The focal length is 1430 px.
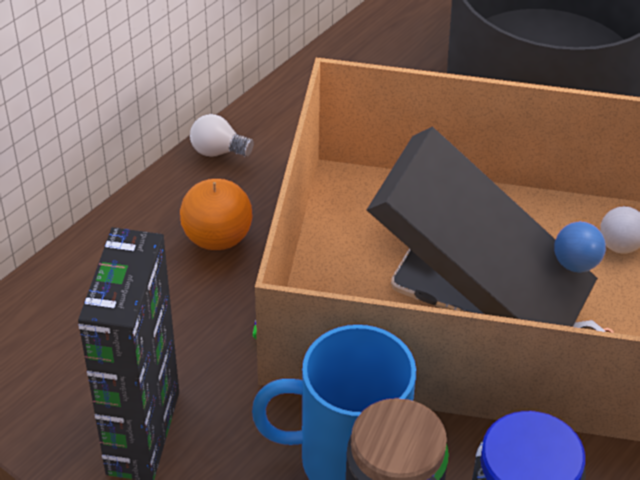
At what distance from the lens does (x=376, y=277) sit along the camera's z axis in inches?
47.68

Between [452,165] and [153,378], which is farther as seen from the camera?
[452,165]

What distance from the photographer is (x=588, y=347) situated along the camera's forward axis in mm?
1035

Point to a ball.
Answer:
(580,247)

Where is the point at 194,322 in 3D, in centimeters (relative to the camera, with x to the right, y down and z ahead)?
(-10.3, 6.8, 118.0)

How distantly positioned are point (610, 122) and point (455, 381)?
0.28 meters

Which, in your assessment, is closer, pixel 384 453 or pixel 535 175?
pixel 384 453

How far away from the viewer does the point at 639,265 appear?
122.4cm

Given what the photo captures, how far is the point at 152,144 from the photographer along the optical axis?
1.39 meters

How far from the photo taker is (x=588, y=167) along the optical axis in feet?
4.12

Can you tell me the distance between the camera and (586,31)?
143.0 centimetres

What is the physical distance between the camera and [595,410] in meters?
1.09

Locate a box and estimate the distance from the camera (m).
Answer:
[131, 352], 0.958 m

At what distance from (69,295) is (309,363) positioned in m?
0.27

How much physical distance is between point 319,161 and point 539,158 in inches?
7.81

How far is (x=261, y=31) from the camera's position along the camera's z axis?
1447 millimetres

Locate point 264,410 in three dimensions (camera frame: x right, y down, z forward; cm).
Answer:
(-4.0, 12.4, 104.2)

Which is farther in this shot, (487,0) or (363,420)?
(487,0)
